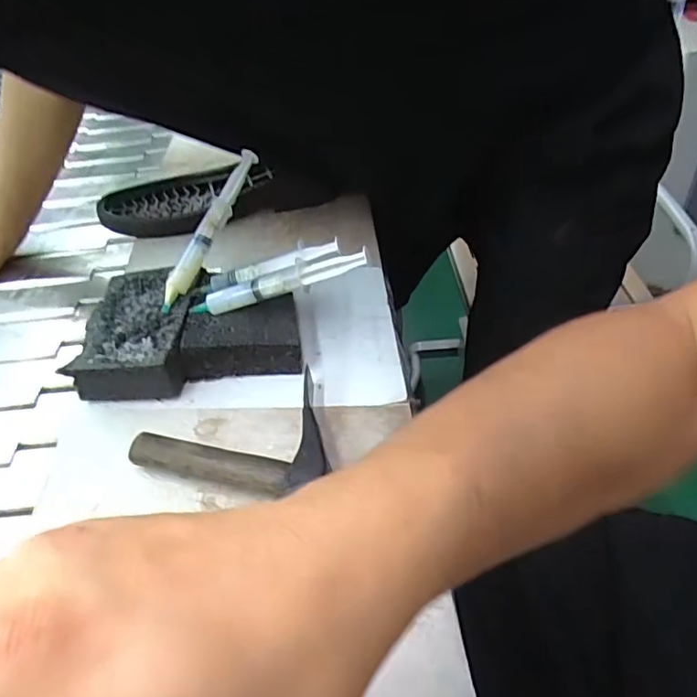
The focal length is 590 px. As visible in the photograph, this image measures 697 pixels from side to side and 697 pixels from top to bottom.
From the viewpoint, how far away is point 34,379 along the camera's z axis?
0.546 m

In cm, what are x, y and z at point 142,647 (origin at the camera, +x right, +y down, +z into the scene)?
(-4.5, 6.5, 12.8)

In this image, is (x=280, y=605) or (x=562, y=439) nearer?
(x=280, y=605)

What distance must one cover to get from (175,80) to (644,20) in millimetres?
429

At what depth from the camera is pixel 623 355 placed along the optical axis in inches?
10.90

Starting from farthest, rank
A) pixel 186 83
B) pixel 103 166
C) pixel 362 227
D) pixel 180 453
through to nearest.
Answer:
pixel 103 166, pixel 362 227, pixel 186 83, pixel 180 453

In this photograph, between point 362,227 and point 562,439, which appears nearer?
point 562,439

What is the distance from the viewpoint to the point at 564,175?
0.580 meters

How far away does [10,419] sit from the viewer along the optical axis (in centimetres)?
51.0

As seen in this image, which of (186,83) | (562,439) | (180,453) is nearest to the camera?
(562,439)

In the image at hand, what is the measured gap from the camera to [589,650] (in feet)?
1.499

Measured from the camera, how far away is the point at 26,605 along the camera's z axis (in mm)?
128

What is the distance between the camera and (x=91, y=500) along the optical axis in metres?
0.411

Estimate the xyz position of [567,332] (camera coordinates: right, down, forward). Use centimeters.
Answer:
(11.0, -0.8, 29.9)

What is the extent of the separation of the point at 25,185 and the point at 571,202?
1.991 ft

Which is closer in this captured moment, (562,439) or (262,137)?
(562,439)

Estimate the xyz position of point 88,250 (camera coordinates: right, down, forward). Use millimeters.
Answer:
(-324, -123, 727)

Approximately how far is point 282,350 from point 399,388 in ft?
0.296

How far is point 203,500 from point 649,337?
0.271 meters

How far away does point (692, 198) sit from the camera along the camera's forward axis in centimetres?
132.0

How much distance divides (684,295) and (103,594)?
301 millimetres

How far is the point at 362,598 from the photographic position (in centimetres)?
15.6
